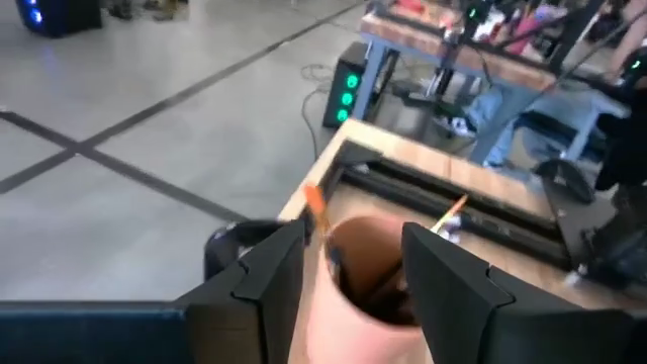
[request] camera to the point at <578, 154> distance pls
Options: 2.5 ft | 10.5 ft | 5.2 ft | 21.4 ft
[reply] 5.2 ft
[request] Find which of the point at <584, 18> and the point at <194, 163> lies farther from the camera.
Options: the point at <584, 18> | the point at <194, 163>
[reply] the point at <194, 163>
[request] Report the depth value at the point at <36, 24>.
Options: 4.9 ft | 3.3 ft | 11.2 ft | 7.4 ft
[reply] 7.4 ft
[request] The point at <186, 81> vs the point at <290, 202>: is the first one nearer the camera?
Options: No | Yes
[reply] No
